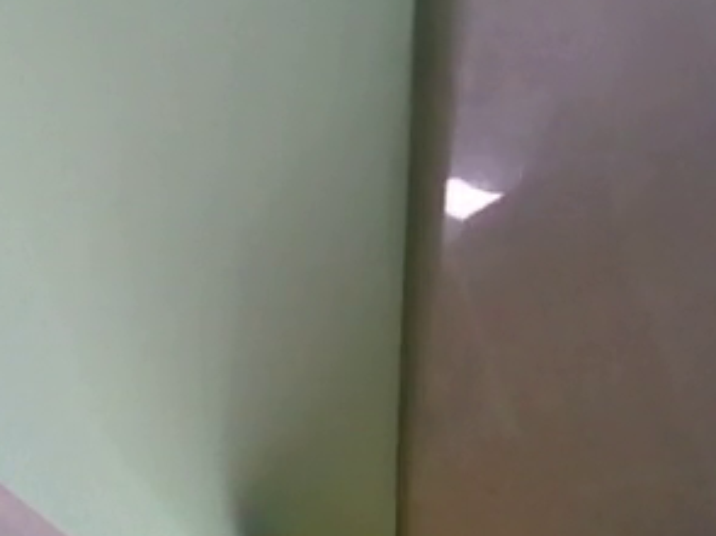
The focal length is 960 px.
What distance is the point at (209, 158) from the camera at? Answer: 2.9 in
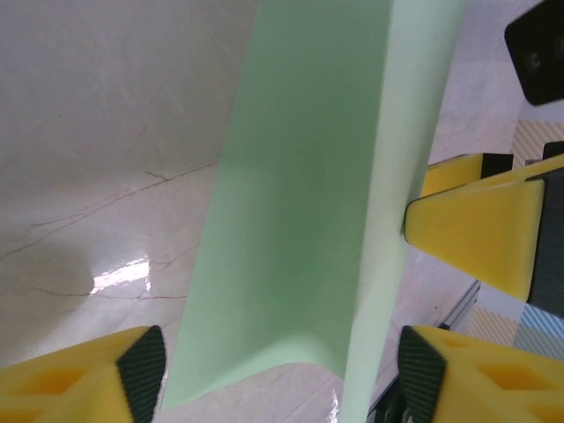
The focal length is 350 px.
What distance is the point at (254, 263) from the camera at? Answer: 5.3 in
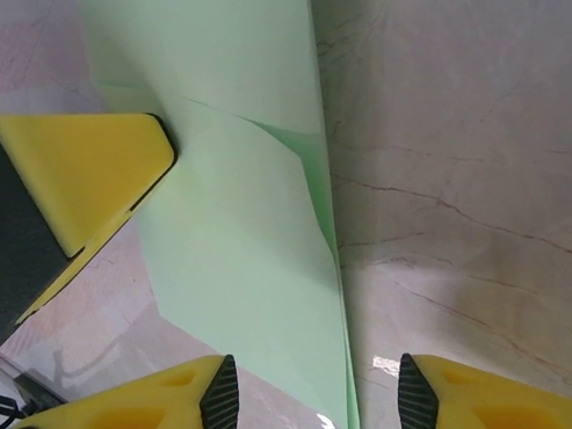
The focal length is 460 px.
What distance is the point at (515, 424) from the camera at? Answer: 2.7 in
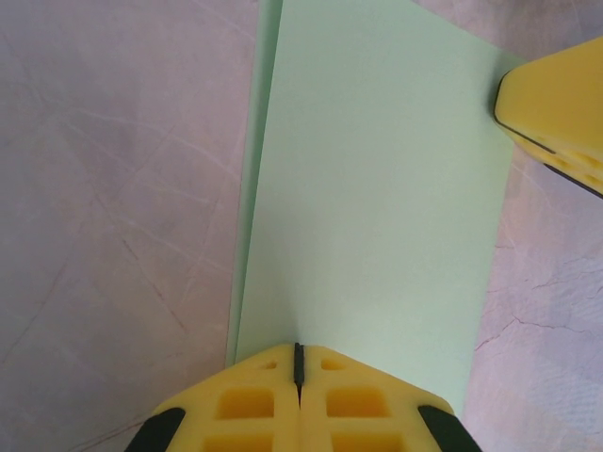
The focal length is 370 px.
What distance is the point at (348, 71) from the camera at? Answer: 3.3 in
